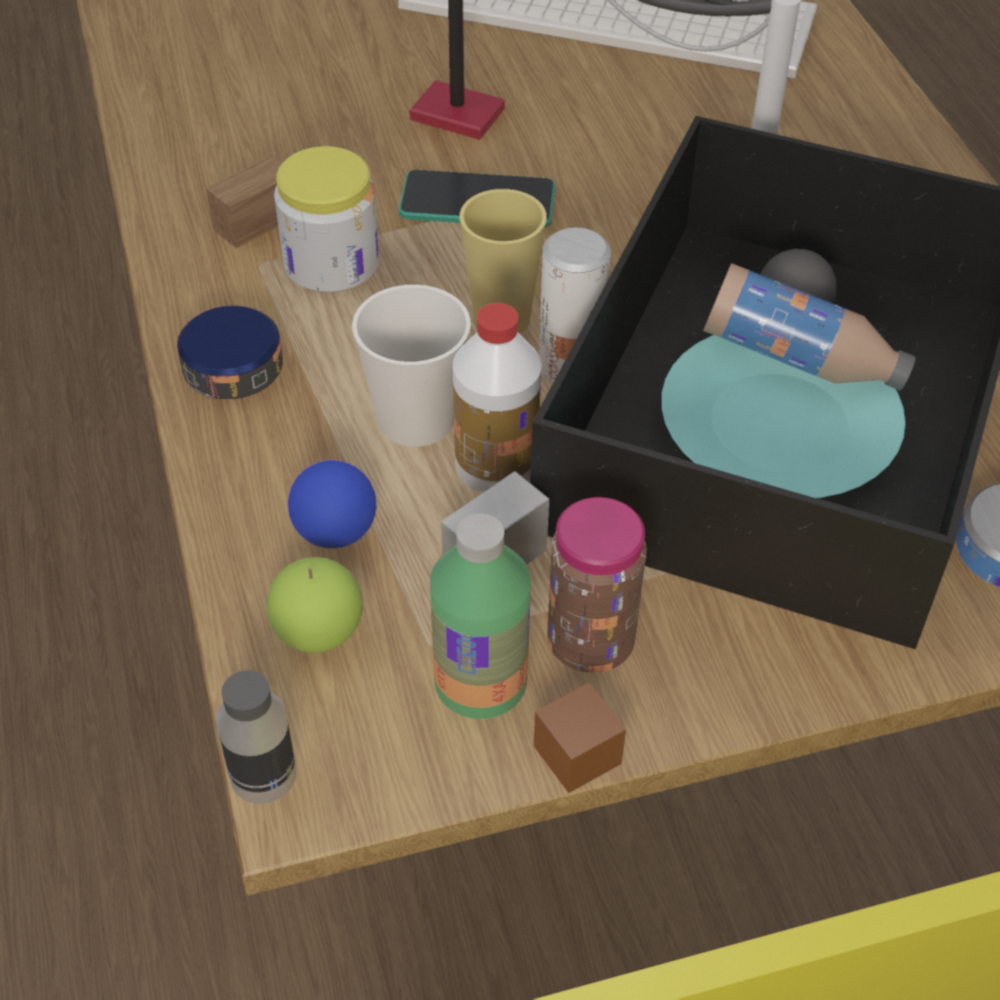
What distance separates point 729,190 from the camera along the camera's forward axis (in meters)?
1.360

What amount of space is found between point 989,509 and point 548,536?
1.090 feet

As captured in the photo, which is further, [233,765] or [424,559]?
[424,559]

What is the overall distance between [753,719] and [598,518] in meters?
0.185

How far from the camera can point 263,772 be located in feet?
3.227

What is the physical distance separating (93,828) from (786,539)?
4.290 feet

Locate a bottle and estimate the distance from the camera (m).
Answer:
[480,621], 0.971 m

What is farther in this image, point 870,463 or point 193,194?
point 193,194

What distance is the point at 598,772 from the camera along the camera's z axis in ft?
3.356

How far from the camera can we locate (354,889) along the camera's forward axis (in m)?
1.997

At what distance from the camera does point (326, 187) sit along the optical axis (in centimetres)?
128.3

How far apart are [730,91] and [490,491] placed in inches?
25.66

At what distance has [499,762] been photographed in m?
1.035

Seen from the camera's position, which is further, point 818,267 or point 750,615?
point 818,267

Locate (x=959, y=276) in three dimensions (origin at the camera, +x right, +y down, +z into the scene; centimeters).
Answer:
(40.3, -19.6, 133.3)

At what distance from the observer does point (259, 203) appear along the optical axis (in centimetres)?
137.5

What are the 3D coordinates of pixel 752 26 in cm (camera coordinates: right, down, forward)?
(26.7, -50.0, 160.5)

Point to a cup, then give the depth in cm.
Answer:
(411, 336), 122.7 cm

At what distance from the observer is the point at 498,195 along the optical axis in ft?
4.150
